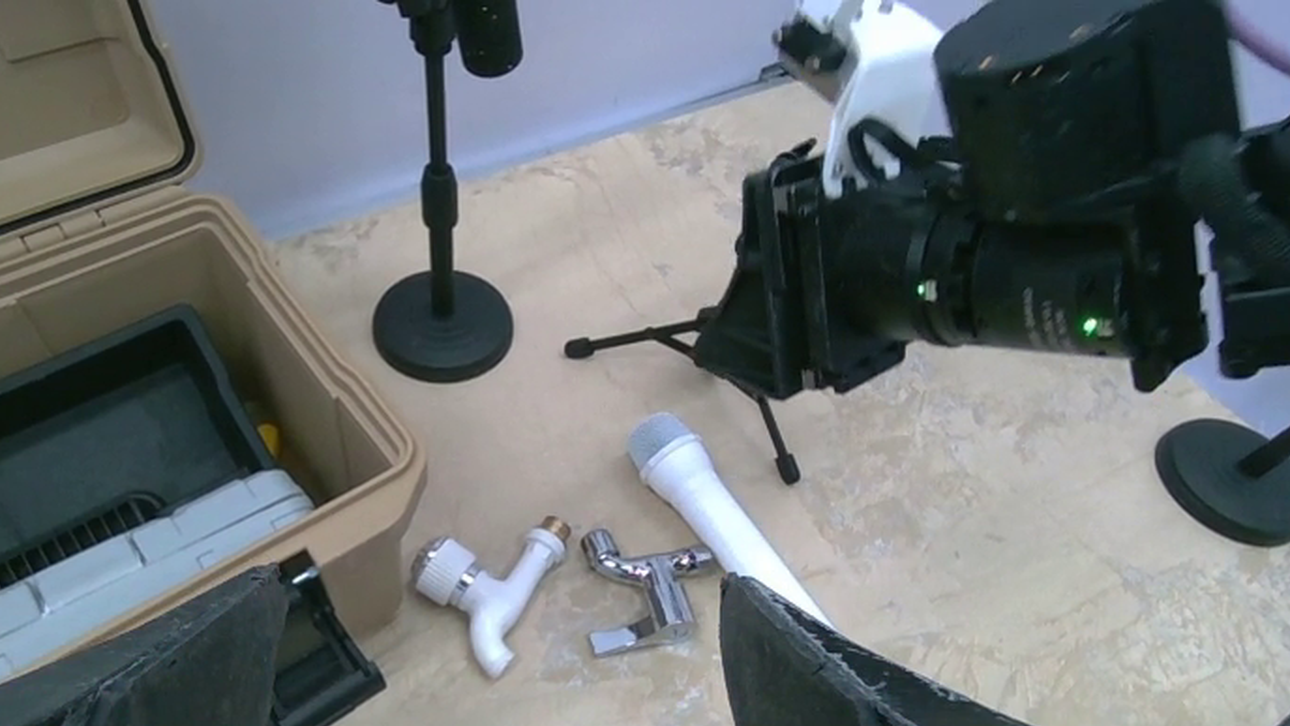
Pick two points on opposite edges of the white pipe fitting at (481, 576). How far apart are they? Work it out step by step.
Physical size: about 7.1 cm
Edges: (426, 548), (528, 600)
Size in the image = sqrt((528 - 426)^2 + (600 - 548)^2) = 114 px
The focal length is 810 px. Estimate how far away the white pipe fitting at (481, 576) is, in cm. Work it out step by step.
Distance = focal length * physical size / size in the image = 810 * 7.1 / 114 = 50.4 cm
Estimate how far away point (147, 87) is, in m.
0.420
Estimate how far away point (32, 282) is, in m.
0.415
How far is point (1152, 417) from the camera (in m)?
0.654
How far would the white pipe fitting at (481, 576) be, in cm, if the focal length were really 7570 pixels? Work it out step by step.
Distance = focal length * physical size / size in the image = 7570 * 7.1 / 114 = 471.5 cm
